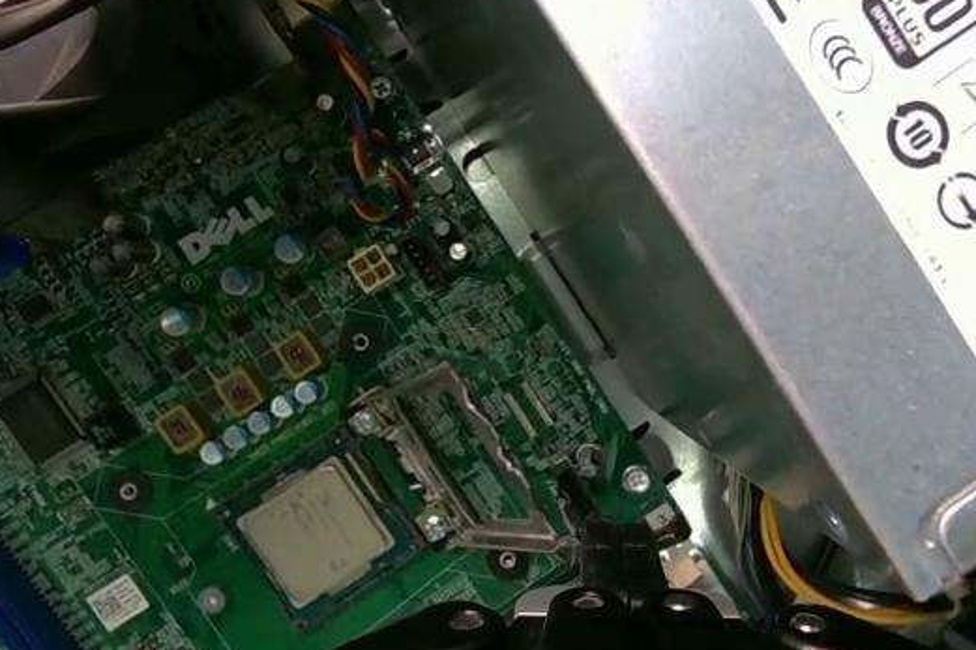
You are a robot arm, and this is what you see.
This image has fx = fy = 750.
Which direction would be a mistaken instruction for sliding from the cpu over to the power supply in this image, right or left?
Answer:
left
Tap the cpu on its left side, camera view. Does the cpu end up closer or farther, relative to the power supply?
Answer:
closer
If paint floods the photo upward from the bottom, does the power supply stay clear of it longer than the cpu?
Answer:
yes
Would the power supply need a longer hook than the cpu to pull it in to the camera?
Answer:
no
To make the cpu as far from the camera as the power supply, which way would the cpu need to move, away from the camera or toward the camera?
Answer:
toward the camera
